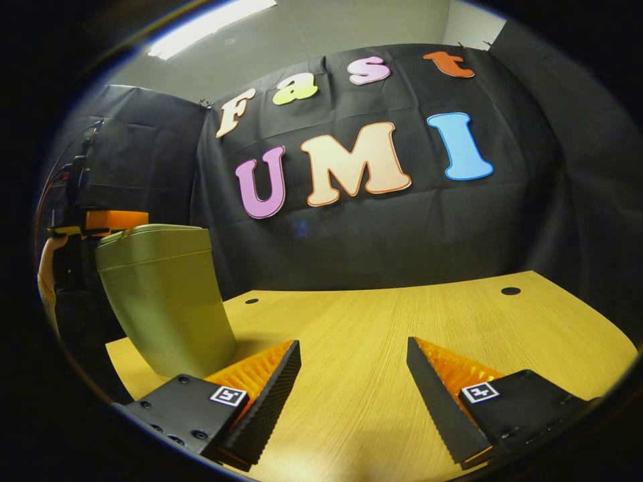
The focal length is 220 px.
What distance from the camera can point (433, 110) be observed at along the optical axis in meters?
0.550

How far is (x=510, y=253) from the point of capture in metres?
0.490

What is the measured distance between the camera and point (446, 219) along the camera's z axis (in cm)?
58.4

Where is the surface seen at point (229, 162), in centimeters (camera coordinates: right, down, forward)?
(-50.3, -46.9, 98.3)

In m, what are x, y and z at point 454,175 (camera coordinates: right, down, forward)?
(0.413, -0.246, 0.551)

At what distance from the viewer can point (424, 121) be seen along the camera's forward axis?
1.876 ft

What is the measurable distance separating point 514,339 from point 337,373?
1.067 feet

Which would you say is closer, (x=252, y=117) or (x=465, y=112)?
(x=465, y=112)

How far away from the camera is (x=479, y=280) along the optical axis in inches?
21.60

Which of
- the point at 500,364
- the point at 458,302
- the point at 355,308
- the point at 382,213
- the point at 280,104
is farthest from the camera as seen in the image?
the point at 280,104

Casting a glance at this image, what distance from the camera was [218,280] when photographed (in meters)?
1.018

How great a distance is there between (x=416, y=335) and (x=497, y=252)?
17.49 inches

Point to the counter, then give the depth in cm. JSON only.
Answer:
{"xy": [394, 321], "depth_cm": 45.1}

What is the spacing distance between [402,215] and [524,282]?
479mm

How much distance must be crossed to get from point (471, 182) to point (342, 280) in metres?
0.600

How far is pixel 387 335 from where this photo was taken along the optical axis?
393mm

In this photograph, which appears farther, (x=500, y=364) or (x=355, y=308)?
(x=355, y=308)

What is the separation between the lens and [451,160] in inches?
21.56
